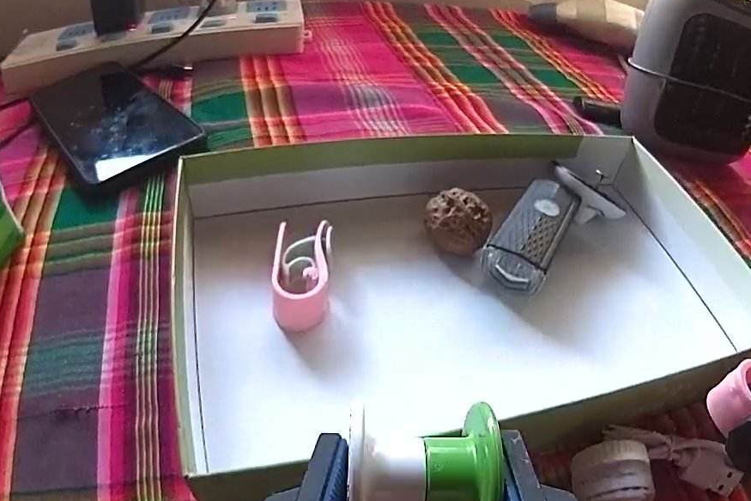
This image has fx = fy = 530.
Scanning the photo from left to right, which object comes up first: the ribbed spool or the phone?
the phone
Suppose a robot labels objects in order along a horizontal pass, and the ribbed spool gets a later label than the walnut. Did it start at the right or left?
left
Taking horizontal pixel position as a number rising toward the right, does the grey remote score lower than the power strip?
no
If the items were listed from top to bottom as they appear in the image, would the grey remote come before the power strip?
no
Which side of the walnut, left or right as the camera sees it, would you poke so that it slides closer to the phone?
right
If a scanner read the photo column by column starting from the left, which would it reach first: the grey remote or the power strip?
the power strip
